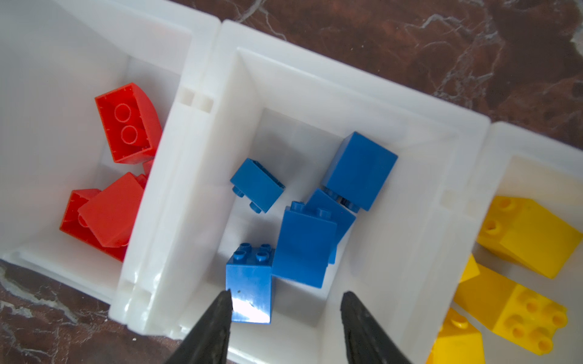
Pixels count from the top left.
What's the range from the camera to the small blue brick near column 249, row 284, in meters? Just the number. 0.139
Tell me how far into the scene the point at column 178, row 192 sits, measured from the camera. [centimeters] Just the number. 9.4
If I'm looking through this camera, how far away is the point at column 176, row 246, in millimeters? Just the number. 97
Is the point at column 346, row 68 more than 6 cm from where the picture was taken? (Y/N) Y
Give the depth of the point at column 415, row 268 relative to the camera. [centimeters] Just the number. 8.8
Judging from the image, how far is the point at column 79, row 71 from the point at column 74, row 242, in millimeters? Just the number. 117
